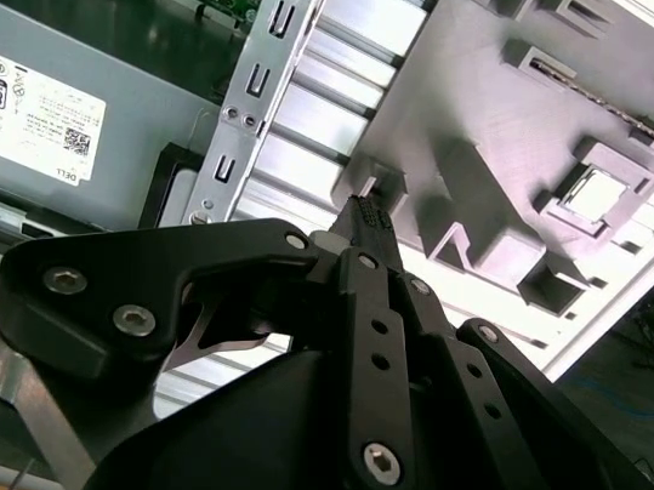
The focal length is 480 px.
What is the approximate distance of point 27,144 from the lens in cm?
20.2

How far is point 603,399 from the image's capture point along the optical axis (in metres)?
1.68

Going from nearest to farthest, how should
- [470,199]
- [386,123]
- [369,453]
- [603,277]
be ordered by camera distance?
[369,453] → [470,199] → [386,123] → [603,277]

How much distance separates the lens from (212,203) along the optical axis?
199 mm

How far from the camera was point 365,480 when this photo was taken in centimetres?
6.0

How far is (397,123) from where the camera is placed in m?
0.35

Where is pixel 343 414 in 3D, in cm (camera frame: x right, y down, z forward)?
(0.2, 2.5, 7.0)

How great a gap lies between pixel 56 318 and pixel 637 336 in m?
1.77

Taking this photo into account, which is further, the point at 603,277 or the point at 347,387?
the point at 603,277

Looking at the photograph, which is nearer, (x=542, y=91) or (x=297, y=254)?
(x=297, y=254)

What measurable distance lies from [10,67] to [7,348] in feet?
0.52

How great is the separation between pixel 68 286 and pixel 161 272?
1.6 cm

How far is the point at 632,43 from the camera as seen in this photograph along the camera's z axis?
31.4 centimetres

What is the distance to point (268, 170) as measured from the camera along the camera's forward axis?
0.37 meters

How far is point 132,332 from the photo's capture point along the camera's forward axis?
72 mm

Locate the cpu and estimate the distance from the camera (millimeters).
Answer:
(593,198), 357 millimeters

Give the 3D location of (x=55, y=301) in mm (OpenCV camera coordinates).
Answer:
(-41, 8, 71)

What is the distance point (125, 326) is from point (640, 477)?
0.10 metres
